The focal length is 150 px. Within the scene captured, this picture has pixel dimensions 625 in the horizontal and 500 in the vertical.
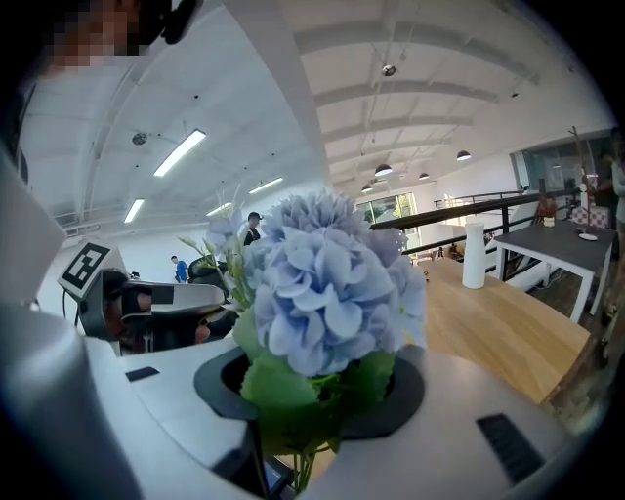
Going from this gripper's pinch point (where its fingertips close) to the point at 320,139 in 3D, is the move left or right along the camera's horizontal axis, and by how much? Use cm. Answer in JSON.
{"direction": "right", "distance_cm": 13.7}

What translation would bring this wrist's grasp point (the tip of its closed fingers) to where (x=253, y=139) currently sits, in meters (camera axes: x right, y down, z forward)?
(-1.444, -3.049, 2.944)

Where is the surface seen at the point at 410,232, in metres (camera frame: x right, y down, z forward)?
(5.320, -1.260, 6.934)

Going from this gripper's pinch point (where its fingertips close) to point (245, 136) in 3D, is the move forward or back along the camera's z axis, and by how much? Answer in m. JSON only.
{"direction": "forward", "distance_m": 2.714}

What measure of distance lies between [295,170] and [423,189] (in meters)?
6.021

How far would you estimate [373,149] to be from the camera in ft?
15.178

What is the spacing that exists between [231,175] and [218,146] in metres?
1.697

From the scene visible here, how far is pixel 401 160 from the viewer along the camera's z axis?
17.893ft

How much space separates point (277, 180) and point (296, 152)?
118.9 cm

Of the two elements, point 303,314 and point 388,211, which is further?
point 388,211

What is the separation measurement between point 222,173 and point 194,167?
1021 millimetres

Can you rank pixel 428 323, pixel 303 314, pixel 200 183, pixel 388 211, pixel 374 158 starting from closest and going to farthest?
pixel 303 314 → pixel 428 323 → pixel 200 183 → pixel 374 158 → pixel 388 211

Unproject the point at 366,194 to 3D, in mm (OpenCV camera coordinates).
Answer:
(2698, -2966, 6538)

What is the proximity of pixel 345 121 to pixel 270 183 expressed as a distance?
2859 millimetres

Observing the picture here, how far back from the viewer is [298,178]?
524.2 centimetres

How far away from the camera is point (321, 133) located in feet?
4.741

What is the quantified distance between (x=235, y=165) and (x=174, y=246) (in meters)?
3.528

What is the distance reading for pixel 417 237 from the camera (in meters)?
6.774

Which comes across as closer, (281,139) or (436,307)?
(436,307)

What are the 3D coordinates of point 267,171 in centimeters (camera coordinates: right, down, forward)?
(-157.2, -309.8, 482.6)

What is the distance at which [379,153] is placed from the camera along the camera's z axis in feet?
16.056

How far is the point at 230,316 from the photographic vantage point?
101.4cm

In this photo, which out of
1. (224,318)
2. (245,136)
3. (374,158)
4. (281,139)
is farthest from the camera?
(374,158)

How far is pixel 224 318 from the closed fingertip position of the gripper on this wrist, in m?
1.077

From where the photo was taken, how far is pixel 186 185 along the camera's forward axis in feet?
11.839

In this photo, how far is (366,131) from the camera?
3572mm
